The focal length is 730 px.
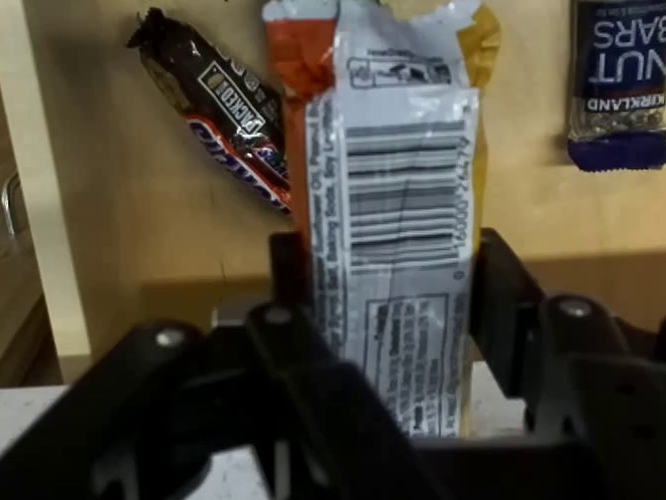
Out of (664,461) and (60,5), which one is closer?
(664,461)

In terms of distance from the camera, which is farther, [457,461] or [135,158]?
[135,158]

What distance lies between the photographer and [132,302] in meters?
0.326

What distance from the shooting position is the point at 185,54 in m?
0.277

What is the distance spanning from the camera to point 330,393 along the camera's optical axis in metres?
0.099

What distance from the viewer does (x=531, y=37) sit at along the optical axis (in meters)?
0.312

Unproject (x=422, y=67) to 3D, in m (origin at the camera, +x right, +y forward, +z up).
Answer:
(0.017, 0.143, 0.036)

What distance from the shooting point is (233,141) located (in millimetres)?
294

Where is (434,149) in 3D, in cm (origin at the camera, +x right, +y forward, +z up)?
(2.0, 14.5, 2.0)

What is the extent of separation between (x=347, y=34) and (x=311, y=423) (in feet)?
0.267

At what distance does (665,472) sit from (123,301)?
0.845ft

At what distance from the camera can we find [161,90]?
0.292 m

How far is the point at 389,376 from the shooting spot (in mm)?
162

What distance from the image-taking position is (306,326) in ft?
0.407

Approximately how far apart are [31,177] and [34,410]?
75 millimetres

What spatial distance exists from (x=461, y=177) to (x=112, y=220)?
193 millimetres

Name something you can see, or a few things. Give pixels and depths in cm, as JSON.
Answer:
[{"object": "wrapped snack bar", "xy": [396, 137], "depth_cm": 14.3}, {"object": "dark-wrapped bar", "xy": [219, 102], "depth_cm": 28.7}, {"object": "nut bar", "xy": [623, 38], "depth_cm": 29.6}]

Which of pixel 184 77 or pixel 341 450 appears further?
pixel 184 77
